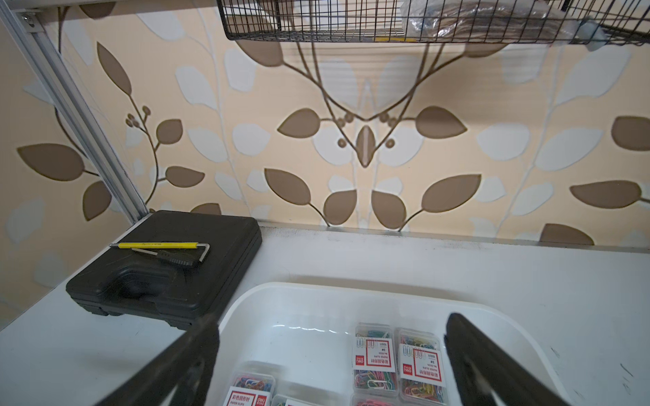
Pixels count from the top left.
What is the depth value of the point at <495, 258>? Answer: 0.41 metres
For this image, determine the depth of the point at <437, 231>. Answer: 0.49 metres
Pick the farther one: the point at <216, 225> or the black hard case at <167, 270>. Answer: the point at <216, 225>
I want to know how far the point at <573, 136> is from the black hard case at <167, 270>. Answer: 0.68 metres
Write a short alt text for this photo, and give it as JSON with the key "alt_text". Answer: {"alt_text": "A white tub holding small boxes of colourful items, next to a black case on a white table, with leaf-patterned wallpaper behind"}
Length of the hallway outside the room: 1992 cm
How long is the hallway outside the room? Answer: 1992 cm
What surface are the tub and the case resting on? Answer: They are resting on a white tabletop.
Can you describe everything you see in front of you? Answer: A white tub with small clear boxes of colourful items sits between my gripper's dark fingers, and a black case with a yellow tool or pen-like object and a bent metal rod on top is to the left. Behind them is a wall with a pattern of brown and pale leaves. A black wire basket hangs at the top of the view, and a metal post stands at the left.
